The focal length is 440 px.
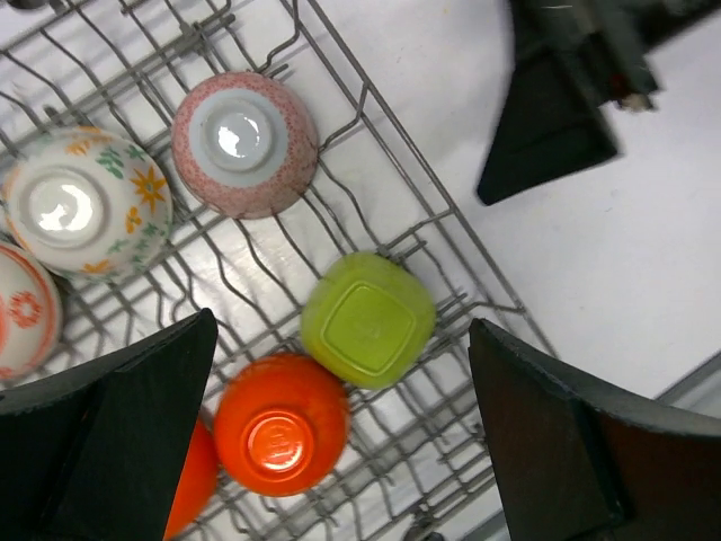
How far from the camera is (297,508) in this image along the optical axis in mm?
377

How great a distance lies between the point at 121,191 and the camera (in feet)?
1.006

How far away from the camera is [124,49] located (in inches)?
14.17

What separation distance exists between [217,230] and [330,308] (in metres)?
0.124

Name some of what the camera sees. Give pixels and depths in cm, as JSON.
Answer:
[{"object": "red-patterned bowl", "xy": [23, 310], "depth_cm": 31.5}, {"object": "floral bowl", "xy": [85, 203], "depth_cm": 29.4}, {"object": "speckled pink bowl", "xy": [245, 141], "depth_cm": 30.6}]

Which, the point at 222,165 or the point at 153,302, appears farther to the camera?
the point at 153,302

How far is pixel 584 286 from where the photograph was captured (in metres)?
0.403

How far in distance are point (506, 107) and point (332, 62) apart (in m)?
0.206

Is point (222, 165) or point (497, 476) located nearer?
point (497, 476)

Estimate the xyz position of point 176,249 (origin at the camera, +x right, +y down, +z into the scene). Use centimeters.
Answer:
(-15.1, -2.0, 36.3)

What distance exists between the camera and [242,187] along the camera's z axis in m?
0.321

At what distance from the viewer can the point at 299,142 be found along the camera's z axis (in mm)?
329

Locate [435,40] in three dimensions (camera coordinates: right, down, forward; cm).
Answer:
(6.7, -20.5, 38.5)

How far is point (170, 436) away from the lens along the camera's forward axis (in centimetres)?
11.5

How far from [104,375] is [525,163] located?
0.219 metres

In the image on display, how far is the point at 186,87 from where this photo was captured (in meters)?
0.363

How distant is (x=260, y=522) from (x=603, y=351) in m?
0.343

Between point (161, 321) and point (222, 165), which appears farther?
point (161, 321)
